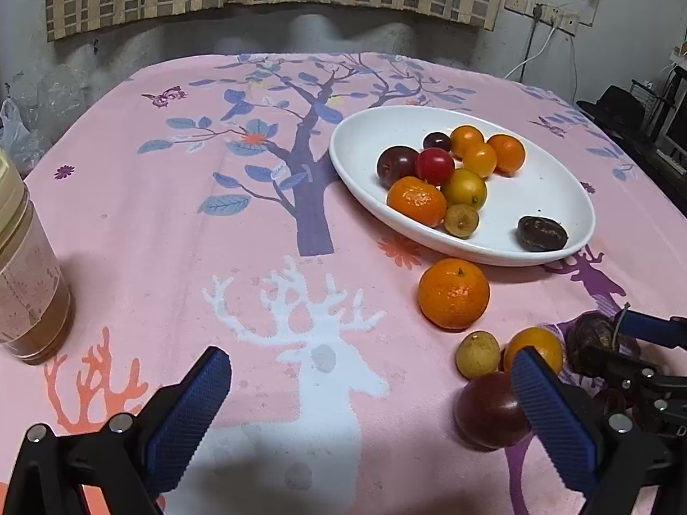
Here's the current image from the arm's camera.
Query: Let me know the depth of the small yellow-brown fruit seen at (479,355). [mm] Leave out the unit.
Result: 174
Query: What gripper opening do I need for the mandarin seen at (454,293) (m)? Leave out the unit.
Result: 0.044
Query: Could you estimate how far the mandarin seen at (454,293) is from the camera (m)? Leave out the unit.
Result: 0.192
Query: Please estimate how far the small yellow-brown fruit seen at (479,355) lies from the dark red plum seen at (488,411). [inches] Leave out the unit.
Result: 1.5
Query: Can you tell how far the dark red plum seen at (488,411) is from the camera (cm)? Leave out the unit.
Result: 14.0
